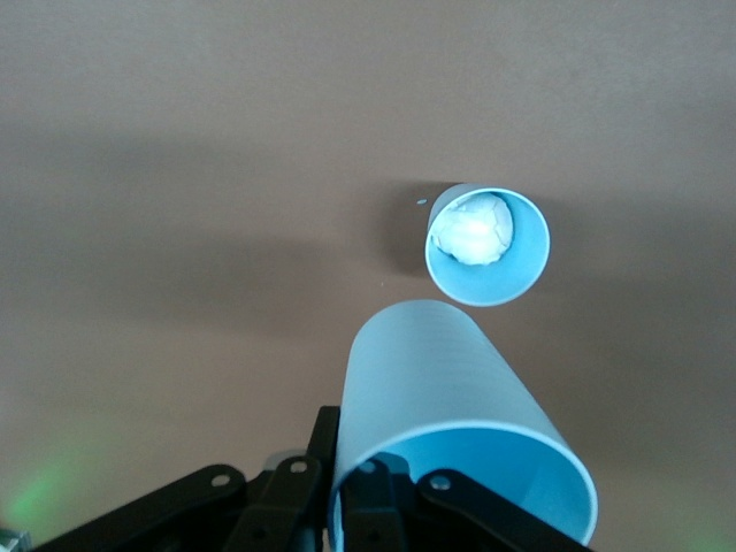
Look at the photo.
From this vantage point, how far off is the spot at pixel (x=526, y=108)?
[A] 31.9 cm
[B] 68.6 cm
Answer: A
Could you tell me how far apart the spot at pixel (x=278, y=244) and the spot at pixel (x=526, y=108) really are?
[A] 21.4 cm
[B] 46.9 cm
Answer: A
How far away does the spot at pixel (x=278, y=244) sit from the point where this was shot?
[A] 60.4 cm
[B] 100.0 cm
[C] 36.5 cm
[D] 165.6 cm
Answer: C
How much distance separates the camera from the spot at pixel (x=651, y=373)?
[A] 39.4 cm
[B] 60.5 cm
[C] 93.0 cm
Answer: A
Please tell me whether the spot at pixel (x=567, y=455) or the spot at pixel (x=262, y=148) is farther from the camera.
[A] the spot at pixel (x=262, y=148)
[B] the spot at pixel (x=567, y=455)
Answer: A
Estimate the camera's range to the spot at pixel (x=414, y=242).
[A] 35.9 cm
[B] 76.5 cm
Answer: A
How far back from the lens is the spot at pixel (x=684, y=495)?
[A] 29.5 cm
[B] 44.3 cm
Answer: B
